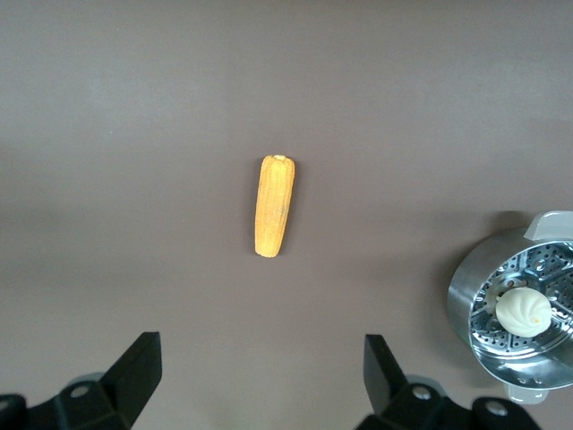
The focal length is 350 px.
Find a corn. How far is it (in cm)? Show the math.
Location: (275, 206)
Edges: (266, 257), (280, 155)
Size in pixels = √((280 - 266)² + (257 - 155)²) = 103 px
Actual size ≈ 15.8 cm
Depth = focal length · actual size / size in pixels = 350 · 15.8 / 103 = 53.7 cm
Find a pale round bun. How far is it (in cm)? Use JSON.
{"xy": [524, 309], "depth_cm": 54.0}
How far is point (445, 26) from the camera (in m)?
0.491
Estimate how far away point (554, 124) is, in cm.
52.0
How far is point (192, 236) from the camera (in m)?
0.564
